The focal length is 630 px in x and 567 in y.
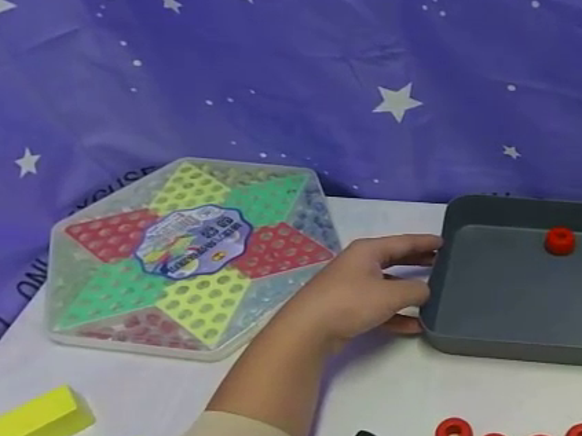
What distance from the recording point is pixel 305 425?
446 mm

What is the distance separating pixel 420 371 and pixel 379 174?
0.24m

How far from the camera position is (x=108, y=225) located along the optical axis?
0.71 m

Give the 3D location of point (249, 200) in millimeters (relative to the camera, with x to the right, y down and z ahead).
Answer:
(-40, -19, 713)

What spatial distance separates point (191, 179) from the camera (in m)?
0.74

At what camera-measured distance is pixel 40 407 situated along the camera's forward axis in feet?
1.77

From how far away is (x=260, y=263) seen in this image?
63.4 cm

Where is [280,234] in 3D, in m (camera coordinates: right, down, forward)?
(-0.009, 0.018, 0.648)

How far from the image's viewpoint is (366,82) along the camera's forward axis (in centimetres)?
56.5

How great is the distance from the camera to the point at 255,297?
600 mm

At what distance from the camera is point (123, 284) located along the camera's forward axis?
0.64 m

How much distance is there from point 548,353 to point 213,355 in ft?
0.91

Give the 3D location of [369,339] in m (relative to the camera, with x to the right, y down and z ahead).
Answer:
(0.064, 0.116, 0.545)

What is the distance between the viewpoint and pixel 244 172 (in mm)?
736
